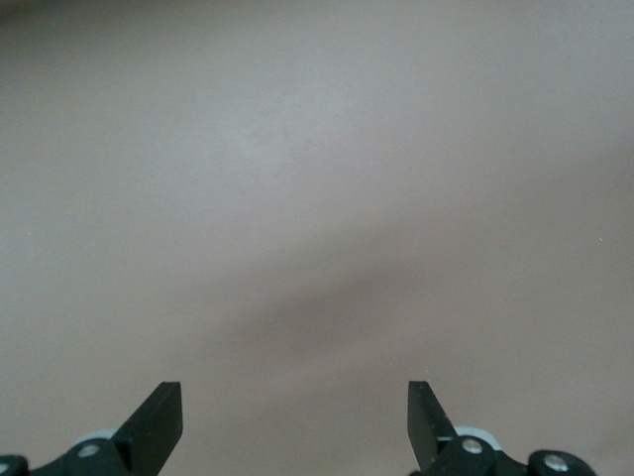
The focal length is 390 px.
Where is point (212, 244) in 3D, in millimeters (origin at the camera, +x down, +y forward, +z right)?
(3, 550, -154)

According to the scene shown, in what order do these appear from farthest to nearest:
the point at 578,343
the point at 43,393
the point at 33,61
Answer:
the point at 578,343
the point at 43,393
the point at 33,61

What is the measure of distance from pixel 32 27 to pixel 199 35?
0.21 m

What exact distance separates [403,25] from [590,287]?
49.1 centimetres

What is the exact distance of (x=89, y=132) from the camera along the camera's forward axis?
1.691 ft

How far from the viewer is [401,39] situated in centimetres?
52.6

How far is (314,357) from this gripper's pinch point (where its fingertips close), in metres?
0.44

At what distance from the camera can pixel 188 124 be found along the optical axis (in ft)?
1.72

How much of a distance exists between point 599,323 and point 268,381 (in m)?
0.54

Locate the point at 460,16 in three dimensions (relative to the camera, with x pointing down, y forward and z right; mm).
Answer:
(-313, 527, 194)

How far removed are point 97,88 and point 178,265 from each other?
25.9cm

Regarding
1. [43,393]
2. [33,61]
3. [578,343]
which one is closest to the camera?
[33,61]

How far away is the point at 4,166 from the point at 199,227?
27.0 centimetres

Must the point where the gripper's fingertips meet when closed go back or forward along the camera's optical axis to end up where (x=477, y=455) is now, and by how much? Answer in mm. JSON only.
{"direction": "back", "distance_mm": 65}

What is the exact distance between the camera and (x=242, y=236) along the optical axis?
1.808 ft

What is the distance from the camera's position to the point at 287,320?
575 mm

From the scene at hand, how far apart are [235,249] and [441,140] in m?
0.34

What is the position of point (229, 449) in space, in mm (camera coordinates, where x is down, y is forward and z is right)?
(326, 599, -143)

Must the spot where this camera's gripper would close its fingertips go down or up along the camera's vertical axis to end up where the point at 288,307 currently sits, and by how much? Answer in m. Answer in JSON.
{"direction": "down", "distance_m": 0.035}

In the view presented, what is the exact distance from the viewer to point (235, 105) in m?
0.52

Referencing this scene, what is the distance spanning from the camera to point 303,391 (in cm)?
59.3

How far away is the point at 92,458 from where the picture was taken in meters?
0.10

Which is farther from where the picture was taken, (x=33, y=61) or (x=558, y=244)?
(x=558, y=244)

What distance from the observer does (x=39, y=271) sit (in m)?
0.54

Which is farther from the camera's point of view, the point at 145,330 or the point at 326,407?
the point at 326,407

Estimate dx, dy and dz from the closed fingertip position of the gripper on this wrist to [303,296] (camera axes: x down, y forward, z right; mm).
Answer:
(17, 407, -14)

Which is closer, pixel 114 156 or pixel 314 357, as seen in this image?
pixel 114 156
